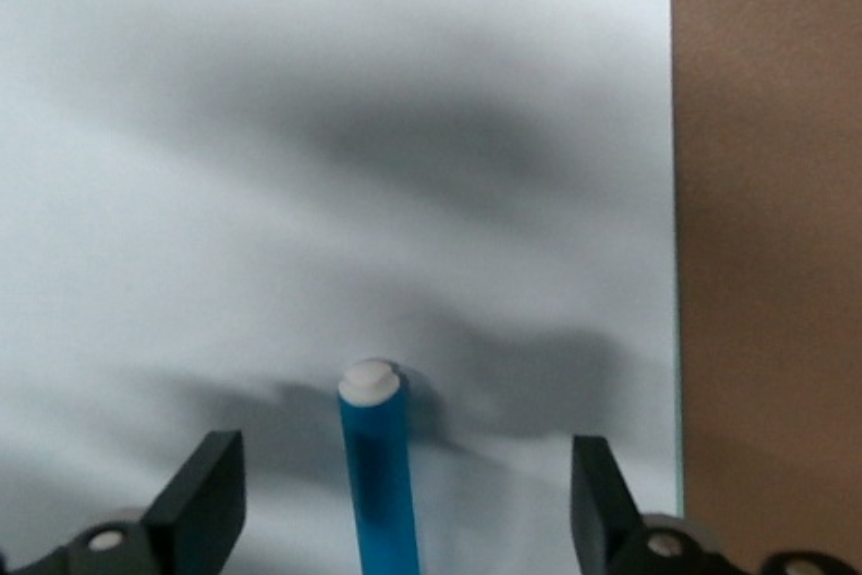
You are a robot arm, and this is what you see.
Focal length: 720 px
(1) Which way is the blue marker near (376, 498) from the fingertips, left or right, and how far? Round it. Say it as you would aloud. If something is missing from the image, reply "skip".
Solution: one centimetre to the left
